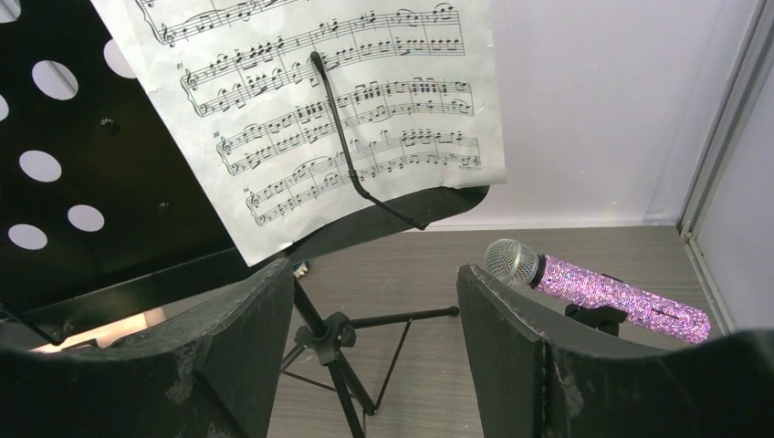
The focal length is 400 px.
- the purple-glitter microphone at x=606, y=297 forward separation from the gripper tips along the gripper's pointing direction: 12.1 centimeters
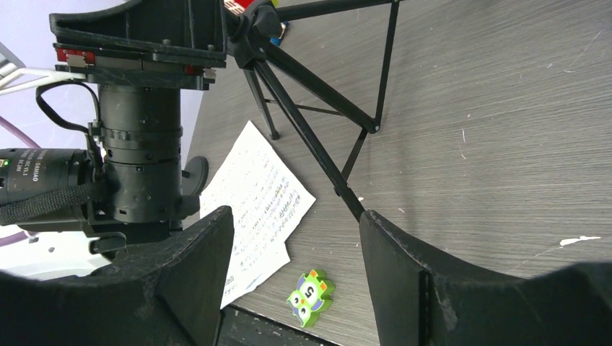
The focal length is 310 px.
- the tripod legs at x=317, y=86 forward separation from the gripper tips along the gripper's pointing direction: 21.6 centimeters
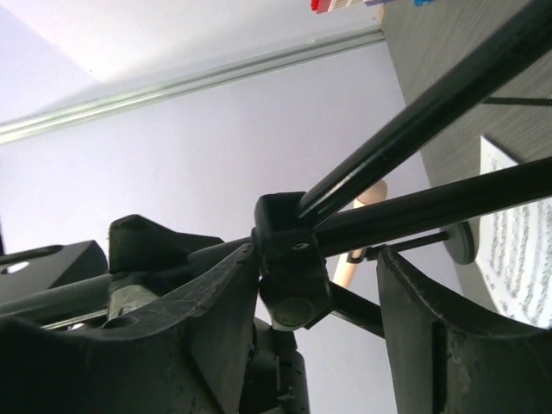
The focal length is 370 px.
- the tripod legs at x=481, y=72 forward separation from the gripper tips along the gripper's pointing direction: 1.2 centimeters
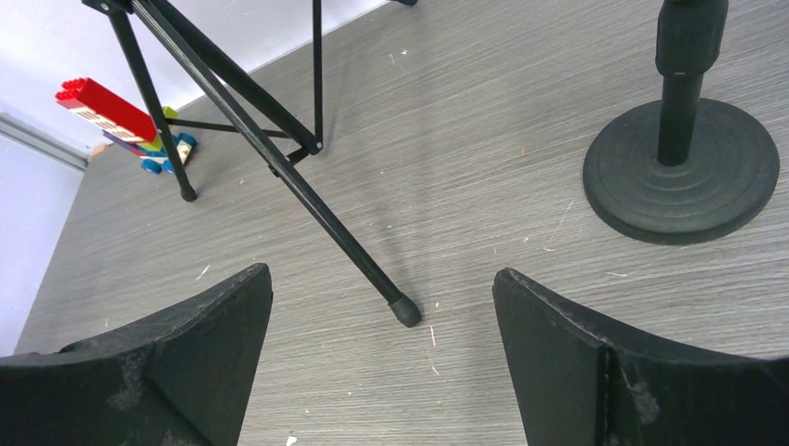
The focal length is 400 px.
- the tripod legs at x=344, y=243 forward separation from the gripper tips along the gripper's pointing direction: 10.3 centimeters
